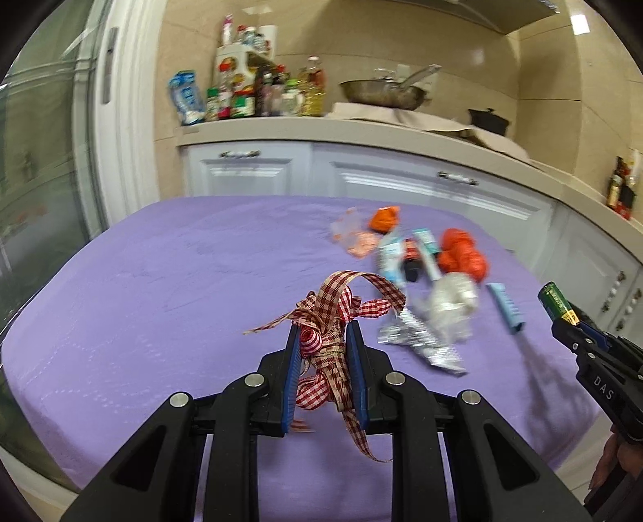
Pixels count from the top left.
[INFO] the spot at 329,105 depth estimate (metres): 0.855
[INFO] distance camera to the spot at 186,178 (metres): 0.684
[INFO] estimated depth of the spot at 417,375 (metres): 0.168
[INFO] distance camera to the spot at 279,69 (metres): 0.780
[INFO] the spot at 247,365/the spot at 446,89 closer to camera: spot at 247,365
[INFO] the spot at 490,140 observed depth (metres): 0.620
